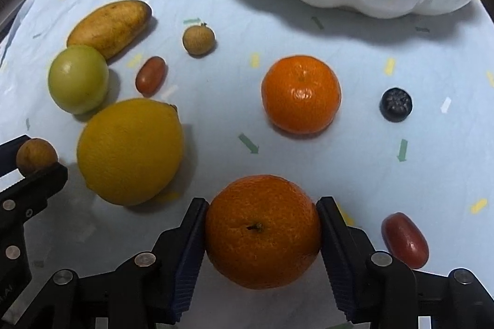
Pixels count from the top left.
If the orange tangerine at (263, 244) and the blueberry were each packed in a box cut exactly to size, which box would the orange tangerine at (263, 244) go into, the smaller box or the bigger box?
The bigger box.
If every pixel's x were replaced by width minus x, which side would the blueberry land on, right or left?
Left.
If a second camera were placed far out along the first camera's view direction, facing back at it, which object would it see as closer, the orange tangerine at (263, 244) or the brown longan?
The brown longan.
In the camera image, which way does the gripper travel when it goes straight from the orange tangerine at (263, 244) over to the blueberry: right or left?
Right.
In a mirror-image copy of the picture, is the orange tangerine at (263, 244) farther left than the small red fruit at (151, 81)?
Yes.
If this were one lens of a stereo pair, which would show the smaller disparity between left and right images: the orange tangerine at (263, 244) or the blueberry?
The blueberry.
